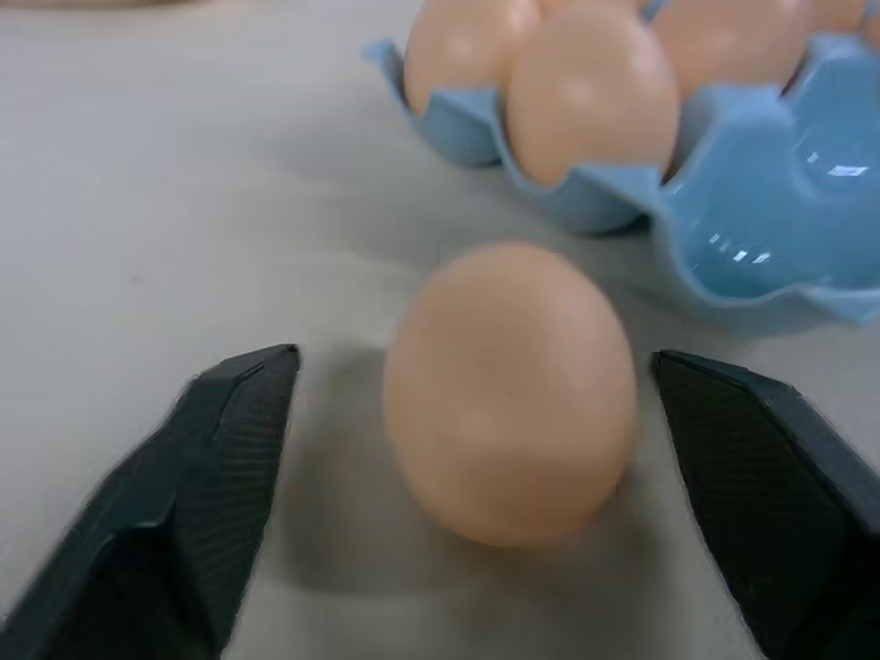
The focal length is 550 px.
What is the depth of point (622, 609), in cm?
8.3
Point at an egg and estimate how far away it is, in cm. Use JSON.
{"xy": [512, 381], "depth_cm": 7.7}
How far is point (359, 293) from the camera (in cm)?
13.2
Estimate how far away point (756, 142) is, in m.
0.122
